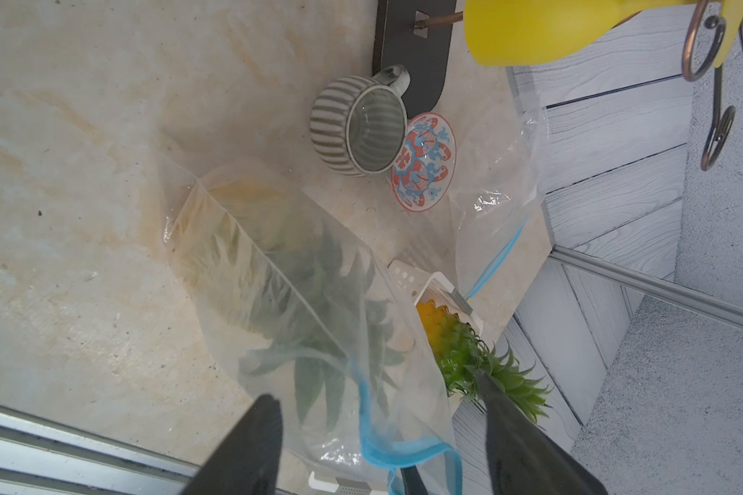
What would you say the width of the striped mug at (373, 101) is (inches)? My estimate is 4.2in.
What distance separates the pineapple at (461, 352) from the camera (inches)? It's 19.5in away.
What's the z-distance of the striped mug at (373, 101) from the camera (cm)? About 38.0cm.
